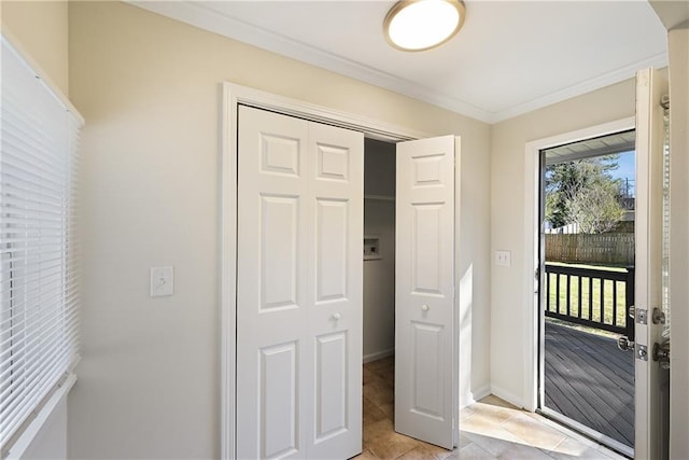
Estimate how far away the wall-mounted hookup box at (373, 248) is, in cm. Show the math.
Opposite edges: (372, 237), (372, 260)
Actual size ≈ 27.2 cm
Size in the image = 260 − 237 = 23 px
Focal length ≈ 300 px
Depth = focal length × actual size / size in the image = 300 × 27.2 / 23 = 354.8 cm
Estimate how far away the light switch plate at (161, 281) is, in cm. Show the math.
Opposite edges: (161, 266), (161, 296)
Actual size ≈ 13.5 cm
Size in the image = 296 − 266 = 30 px
Depth = focal length × actual size / size in the image = 300 × 13.5 / 30 = 135.0 cm
